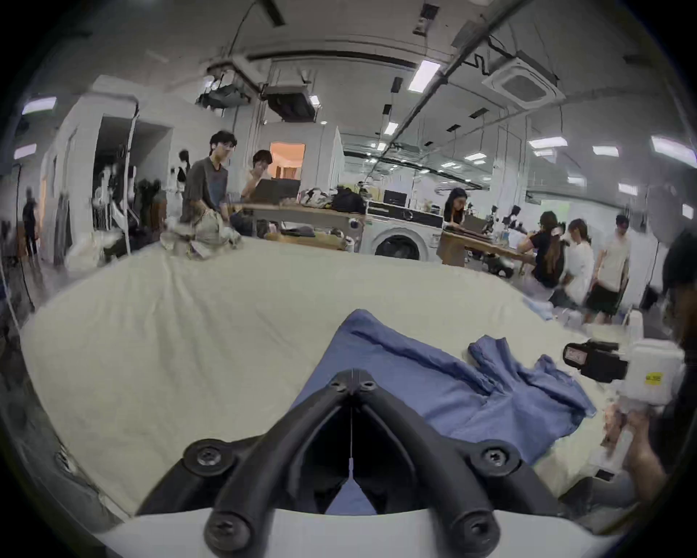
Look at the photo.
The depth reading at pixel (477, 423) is 23.0 centimetres.
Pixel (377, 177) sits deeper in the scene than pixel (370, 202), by 585.1 centimetres.
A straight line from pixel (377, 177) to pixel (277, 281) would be 779.3 centimetres long.
